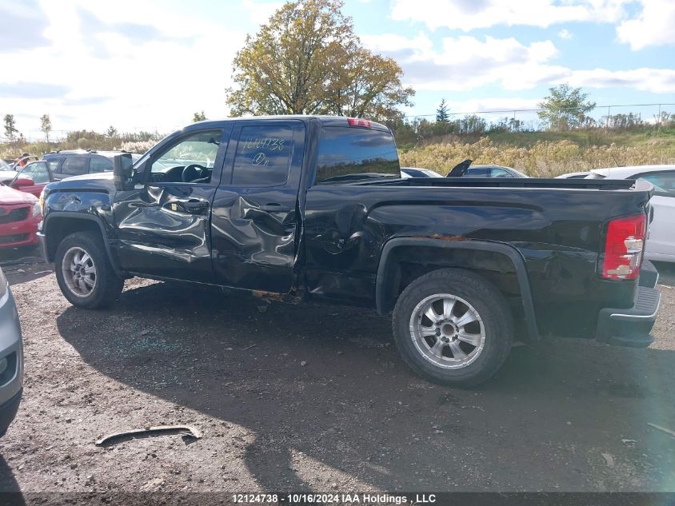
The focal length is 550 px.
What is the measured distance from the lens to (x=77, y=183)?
5787 mm

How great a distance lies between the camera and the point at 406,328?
409cm

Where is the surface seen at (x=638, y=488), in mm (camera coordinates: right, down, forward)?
(1548, 1209, 2837)

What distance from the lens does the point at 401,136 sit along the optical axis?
4200 cm

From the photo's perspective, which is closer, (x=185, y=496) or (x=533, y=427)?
(x=185, y=496)

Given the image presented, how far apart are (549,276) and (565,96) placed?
2273 inches

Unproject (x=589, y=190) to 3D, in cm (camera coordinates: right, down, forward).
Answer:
(160, -40, 350)

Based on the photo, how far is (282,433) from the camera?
3399 millimetres

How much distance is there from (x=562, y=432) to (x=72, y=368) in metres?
3.65

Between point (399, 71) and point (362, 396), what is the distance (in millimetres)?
39066

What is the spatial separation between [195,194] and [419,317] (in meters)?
2.28

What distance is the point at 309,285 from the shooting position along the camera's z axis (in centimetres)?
450

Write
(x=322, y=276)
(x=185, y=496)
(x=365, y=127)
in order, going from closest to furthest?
1. (x=185, y=496)
2. (x=322, y=276)
3. (x=365, y=127)

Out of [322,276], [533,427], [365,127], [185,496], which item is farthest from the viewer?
[365,127]

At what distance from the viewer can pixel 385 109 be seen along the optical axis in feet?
134

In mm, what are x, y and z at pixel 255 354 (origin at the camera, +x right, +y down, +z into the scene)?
(-700, 867, 4715)

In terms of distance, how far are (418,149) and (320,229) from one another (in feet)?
112

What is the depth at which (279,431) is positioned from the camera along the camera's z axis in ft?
11.2

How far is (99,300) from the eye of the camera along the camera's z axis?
573 cm

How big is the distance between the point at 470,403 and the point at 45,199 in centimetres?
494

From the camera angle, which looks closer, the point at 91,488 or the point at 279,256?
the point at 91,488

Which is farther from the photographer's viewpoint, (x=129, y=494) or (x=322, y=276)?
(x=322, y=276)

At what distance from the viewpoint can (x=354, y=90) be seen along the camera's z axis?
3894 cm
